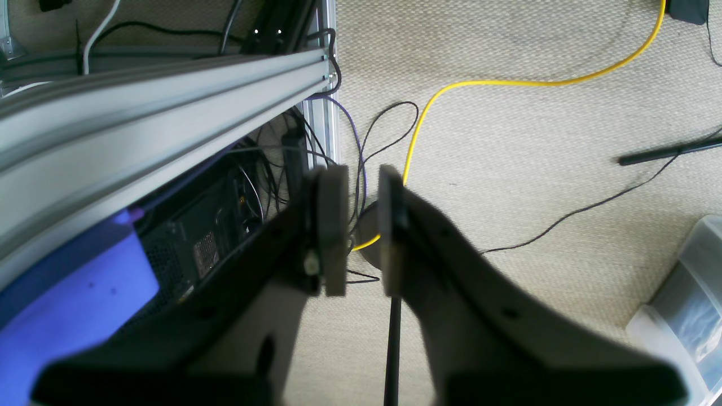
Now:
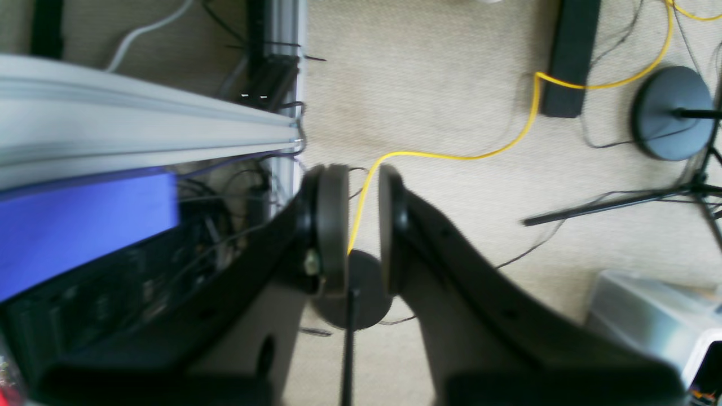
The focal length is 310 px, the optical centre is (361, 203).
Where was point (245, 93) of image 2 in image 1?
[256, 29]
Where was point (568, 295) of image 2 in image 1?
[658, 244]
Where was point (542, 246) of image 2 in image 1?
[639, 189]
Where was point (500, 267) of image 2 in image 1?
[574, 213]
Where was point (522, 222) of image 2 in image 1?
[616, 160]
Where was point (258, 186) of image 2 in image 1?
[293, 131]
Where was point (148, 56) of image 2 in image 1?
out of view
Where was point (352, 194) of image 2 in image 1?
[400, 134]
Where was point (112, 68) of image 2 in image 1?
[113, 0]
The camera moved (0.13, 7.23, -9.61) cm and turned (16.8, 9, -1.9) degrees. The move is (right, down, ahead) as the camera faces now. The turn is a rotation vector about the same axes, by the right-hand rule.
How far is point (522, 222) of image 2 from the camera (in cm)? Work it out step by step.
Same point in image 1: (616, 160)
Lens distortion: small
Without the rotation = (616, 160) rotated by (-16.8, -9, 1.9) degrees = (544, 258)
Disparity in y = 258 − 222 = 36 px
Pixels from centre = 258 − 203 = 55 px
Depth = (focal length × move down − pixels from centre × move ahead) / disparity = (310 × 7.23 − 55 × (-9.61)) / 36 = (2241.3 − (-528.55)) / 36 = 2769.85 / 36 = 76.9 cm
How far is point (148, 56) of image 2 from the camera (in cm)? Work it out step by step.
Same point in image 1: out of view, so can't triangulate
Depth ≈ 69.4 cm
